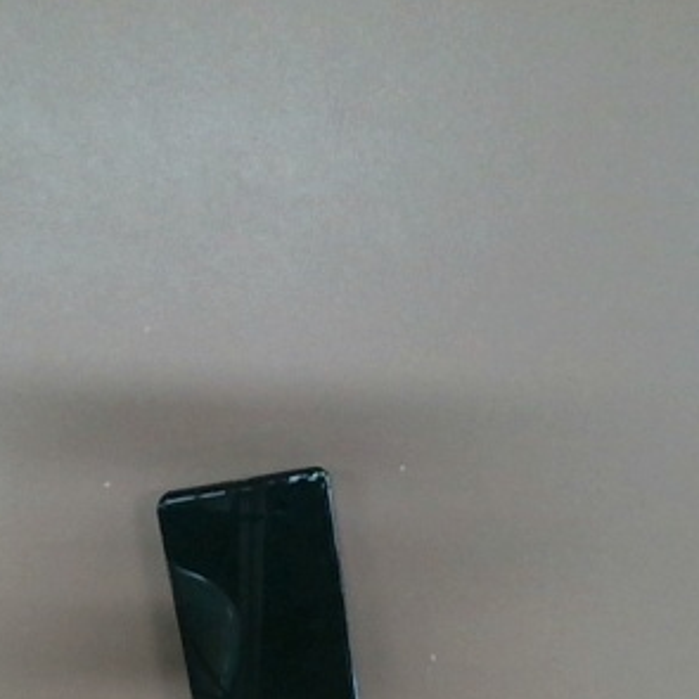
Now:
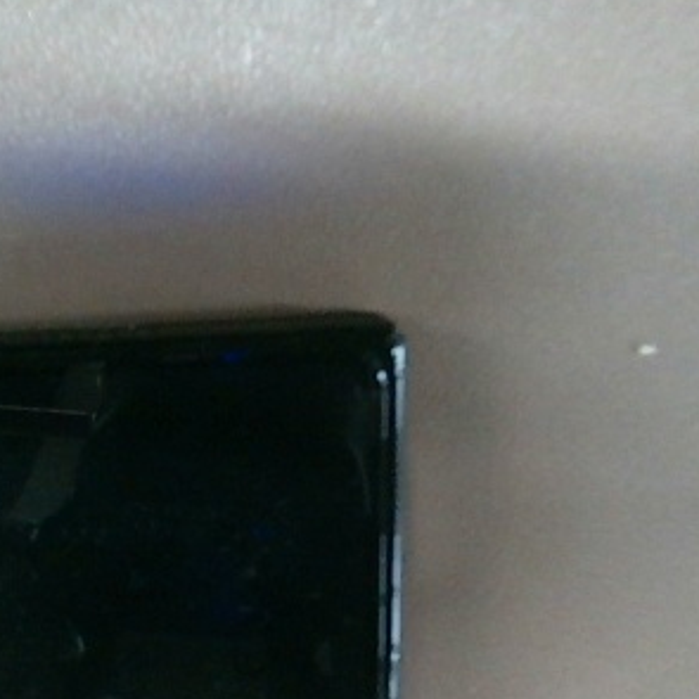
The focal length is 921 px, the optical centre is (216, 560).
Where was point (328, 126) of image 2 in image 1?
[298, 417]
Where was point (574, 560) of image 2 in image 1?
[395, 536]
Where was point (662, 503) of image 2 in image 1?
[418, 514]
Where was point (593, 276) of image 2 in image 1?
[381, 448]
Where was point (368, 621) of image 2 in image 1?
[330, 561]
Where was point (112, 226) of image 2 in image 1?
[238, 451]
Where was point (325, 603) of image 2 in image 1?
[316, 556]
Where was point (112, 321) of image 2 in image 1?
[240, 478]
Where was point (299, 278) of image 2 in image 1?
[295, 459]
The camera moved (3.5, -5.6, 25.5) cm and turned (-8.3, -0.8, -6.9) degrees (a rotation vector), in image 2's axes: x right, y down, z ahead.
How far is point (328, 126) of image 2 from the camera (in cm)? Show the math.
Same point in image 1: (298, 417)
Lens distortion: small
Without the rotation = (298, 417) rotated by (8.3, 0.8, 6.9) degrees = (339, 288)
Disparity in y = 288 − 126 = 162 px
Pixels from centre = 288 − 560 = -272 px
Depth = (focal length × move down − pixels from centre × move ahead) / disparity = (921 × (-5.6) − (-272) × 25.5) / 162 = (-5157.6 − (-6936)) / 162 = 1778.4 / 162 = 11.0 cm
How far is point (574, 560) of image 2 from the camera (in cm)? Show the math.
Same point in image 1: (395, 536)
Lens distortion: small
Without the rotation = (395, 536) rotated by (8.3, 0.8, 6.9) degrees = (420, 424)
Disparity in x = 420 − 574 = -154 px
Pixels from centre = 420 − 216 = 204 px
Depth = (focal length × move right − pixels from centre × move ahead) / disparity = (921 × 3.5 − 204 × 25.5) / (-154) = (3223.5 − 5202) / (-154) = -1978.5 / (-154) = 12.8 cm
